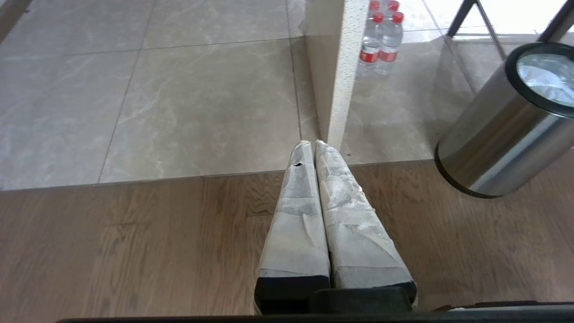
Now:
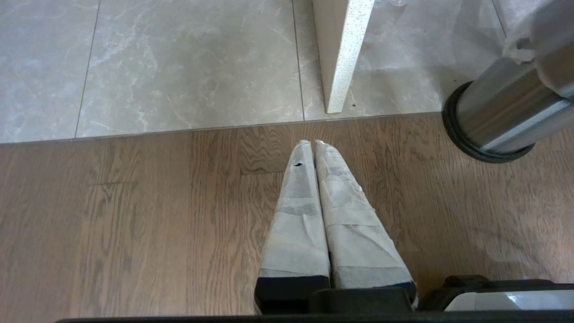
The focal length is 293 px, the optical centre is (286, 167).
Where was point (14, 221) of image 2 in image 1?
[31, 260]
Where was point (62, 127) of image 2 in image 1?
[87, 174]
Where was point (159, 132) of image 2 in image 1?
[174, 178]
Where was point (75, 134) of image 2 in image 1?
[98, 180]
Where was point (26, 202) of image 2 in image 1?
[45, 241]
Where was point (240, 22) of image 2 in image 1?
[249, 87]
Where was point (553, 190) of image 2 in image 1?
[539, 230]
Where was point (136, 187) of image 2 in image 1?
[149, 228]
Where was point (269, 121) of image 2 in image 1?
[273, 169]
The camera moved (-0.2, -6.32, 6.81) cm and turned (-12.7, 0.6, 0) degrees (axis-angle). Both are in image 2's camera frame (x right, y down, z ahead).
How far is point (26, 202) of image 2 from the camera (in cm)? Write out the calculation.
In image 1: (45, 241)
Lens distortion: small
With the camera's turn undone = (45, 241) rotated by (12.7, -0.6, 0) degrees = (47, 175)
Shift in y = 175 - 202 = -27 px
Pixels from centre = 175 - 167 = 8 px
Depth = (focal length * move down - pixels from centre * move ahead) / shift = (293 * (-6.32) - 8 * 6.81) / (-27) = (-1851.76 - 54.48) / (-27) = -1906.24 / (-27) = 70.6 cm
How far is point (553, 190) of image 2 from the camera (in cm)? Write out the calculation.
In image 1: (539, 230)
Lens distortion: small
With the camera's turn undone = (539, 230) rotated by (12.7, -0.6, 0) degrees = (528, 164)
Shift in y = 164 - 190 = -26 px
Pixels from centre = 164 - 167 = -3 px
Depth = (focal length * move down - pixels from centre * move ahead) / shift = (293 * (-6.32) - (-3) * 6.81) / (-26) = (-1851.76 - (-20.43)) / (-26) = -1831.33 / (-26) = 70.4 cm
